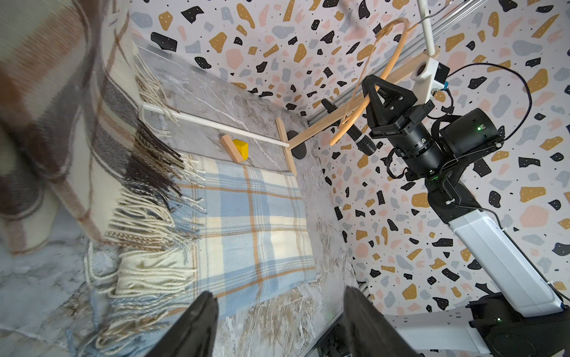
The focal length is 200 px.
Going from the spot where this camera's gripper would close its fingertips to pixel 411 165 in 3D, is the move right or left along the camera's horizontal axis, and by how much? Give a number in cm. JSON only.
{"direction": "right", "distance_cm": 24.4}

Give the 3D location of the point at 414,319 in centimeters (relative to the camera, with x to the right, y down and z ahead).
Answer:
(31.2, 29.2, 46.7)

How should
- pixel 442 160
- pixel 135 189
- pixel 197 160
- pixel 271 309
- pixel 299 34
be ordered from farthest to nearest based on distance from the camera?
1. pixel 299 34
2. pixel 271 309
3. pixel 197 160
4. pixel 442 160
5. pixel 135 189

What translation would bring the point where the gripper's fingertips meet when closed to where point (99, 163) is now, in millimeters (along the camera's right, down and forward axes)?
(-223, -76, 149)

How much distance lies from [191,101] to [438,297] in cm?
95.4

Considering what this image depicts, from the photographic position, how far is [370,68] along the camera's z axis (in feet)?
2.501

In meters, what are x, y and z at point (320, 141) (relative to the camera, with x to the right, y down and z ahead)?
(0.186, -0.196, 0.954)

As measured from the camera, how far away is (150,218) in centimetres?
30.0

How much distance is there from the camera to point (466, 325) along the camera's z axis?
1.269 feet

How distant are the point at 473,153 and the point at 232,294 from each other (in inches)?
18.90

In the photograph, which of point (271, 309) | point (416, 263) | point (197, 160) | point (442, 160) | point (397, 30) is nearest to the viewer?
point (442, 160)

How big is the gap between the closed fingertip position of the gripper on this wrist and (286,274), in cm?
42.7

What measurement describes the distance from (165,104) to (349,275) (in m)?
0.767

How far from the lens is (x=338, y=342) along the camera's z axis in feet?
1.851

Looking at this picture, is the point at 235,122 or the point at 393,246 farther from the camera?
the point at 393,246

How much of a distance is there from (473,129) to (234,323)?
519mm

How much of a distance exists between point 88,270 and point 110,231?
6.3 centimetres

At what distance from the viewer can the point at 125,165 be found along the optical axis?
289 millimetres

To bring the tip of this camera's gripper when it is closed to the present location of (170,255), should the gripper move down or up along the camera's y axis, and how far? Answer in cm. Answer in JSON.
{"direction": "down", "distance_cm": 5.5}

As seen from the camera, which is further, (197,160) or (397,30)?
(397,30)

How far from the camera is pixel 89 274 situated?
263mm

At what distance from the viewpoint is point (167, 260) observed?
12.44 inches

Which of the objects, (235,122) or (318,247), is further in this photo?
(318,247)

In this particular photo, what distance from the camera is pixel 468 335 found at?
0.383m

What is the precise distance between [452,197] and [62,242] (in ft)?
1.903

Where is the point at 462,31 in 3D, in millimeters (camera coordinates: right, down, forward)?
(579, -462, 641)

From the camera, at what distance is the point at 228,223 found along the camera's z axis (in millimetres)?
424
